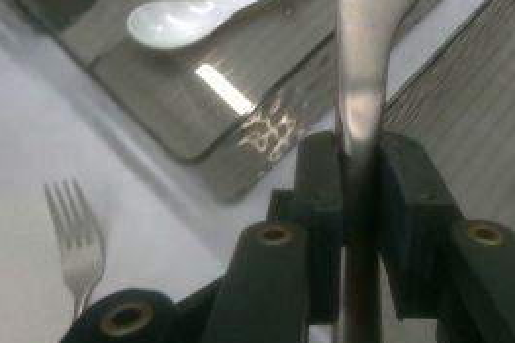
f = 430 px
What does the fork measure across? 25 mm
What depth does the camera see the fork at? 253 mm
